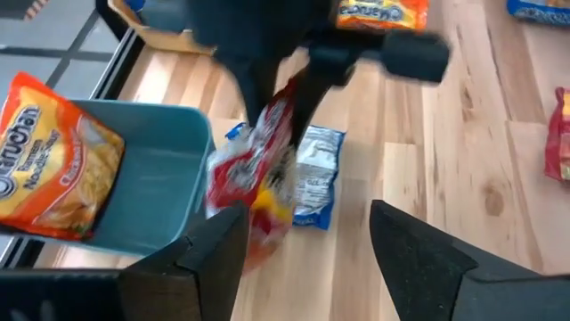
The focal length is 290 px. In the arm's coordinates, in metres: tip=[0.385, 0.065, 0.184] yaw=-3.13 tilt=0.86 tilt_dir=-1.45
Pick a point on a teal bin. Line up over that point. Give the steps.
Teal bin: pixel (160, 178)
Going straight down, the gripper lands at: (324, 278)
Error right in the picture ≈ -0.183 m
Error up in the picture ≈ 0.111 m
Picture right, in the arm's axes = (cos(yaw), sin(yaw)) = (cos(-3.13), sin(-3.13)) = (-1.000, -0.012)
Picture up, in the arm's axes = (-sin(yaw), cos(yaw)) = (0.012, -1.000)
Move = error right × picture right + error up × picture up = -0.183 × (-1.000, -0.012) + 0.111 × (0.012, -1.000) = (0.184, -0.109) m
Target = tip + move = (0.385, 0.065) + (0.184, -0.109) = (0.569, -0.044) m
Distance to move = √(0.184² + (-0.109)²) = 0.214 m
Already lined up (within 0.02 m)? 0.214 ≥ 0.02, so no
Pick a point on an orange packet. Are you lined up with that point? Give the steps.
Orange packet: pixel (53, 169)
Going straight down, the gripper lands at: (324, 278)
Error right in the picture ≈ -0.254 m
Error up in the picture ≈ 0.094 m
Picture right, in the arm's axes = (cos(yaw), sin(yaw)) = (cos(-3.13), sin(-3.13)) = (-1.000, -0.012)
Picture up, in the arm's axes = (-sin(yaw), cos(yaw)) = (0.012, -1.000)
Move = error right × picture right + error up × picture up = -0.254 × (-1.000, -0.012) + 0.094 × (0.012, -1.000) = (0.255, -0.091) m
Target = tip + move = (0.385, 0.065) + (0.255, -0.091) = (0.640, -0.026) m
Distance to move = √(0.255² + (-0.091)²) = 0.271 m
Lined up (within 0.02 m)? 0.271 ≥ 0.02, so no
